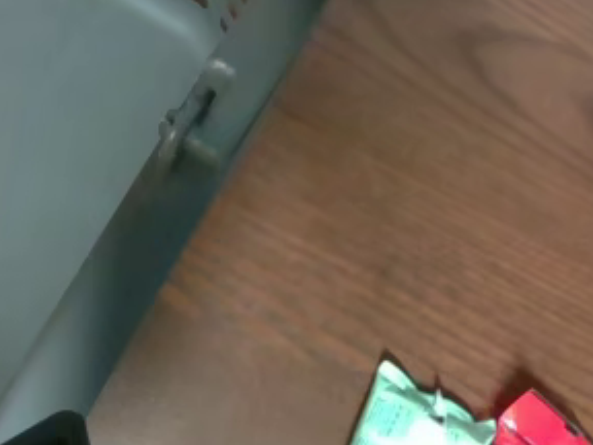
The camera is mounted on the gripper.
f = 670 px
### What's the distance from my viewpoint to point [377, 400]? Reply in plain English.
Point [377, 400] appears at a camera distance of 40.8 cm.

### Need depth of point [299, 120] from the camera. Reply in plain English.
The depth at point [299, 120] is 44.6 cm.

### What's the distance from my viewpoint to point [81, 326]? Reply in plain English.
The camera sees point [81, 326] at a depth of 14.5 cm.

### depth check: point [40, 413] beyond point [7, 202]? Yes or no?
No

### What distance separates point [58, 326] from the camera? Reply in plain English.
The camera is separated from point [58, 326] by 14.5 cm.

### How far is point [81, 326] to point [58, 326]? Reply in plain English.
The 3D distance between point [81, 326] and point [58, 326] comes to 0.5 cm.

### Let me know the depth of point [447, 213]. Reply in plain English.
Along the camera's viewing axis, point [447, 213] is 45.0 cm out.

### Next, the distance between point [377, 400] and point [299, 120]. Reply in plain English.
The vector from point [377, 400] to point [299, 120] has a length of 18.7 cm.

